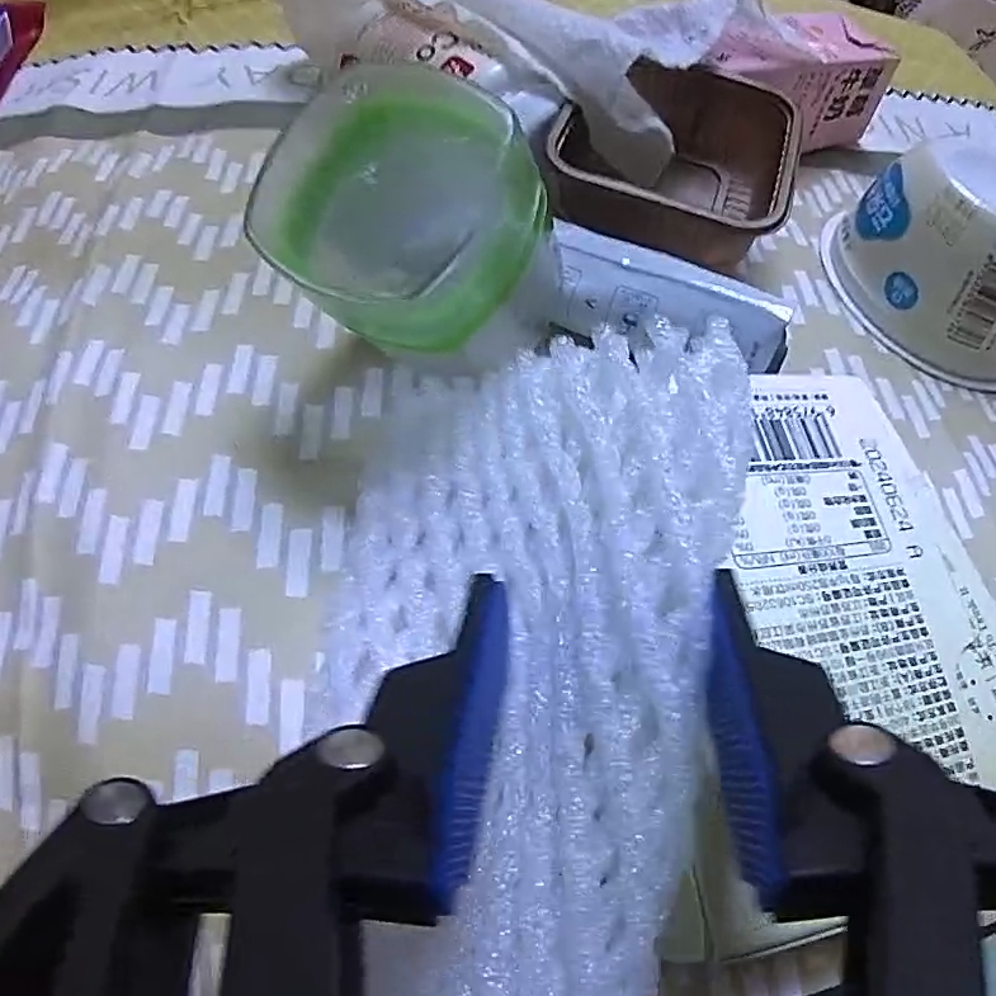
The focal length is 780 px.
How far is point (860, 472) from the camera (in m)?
0.17
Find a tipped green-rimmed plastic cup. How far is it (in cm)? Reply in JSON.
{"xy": [404, 225], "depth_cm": 14.7}
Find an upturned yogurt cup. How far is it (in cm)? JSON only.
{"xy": [949, 263], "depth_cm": 23.1}
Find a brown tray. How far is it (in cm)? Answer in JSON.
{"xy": [676, 174], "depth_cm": 25.1}
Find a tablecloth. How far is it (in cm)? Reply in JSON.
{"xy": [29, 466], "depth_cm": 15.8}
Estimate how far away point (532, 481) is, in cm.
15.0
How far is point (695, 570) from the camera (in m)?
0.13
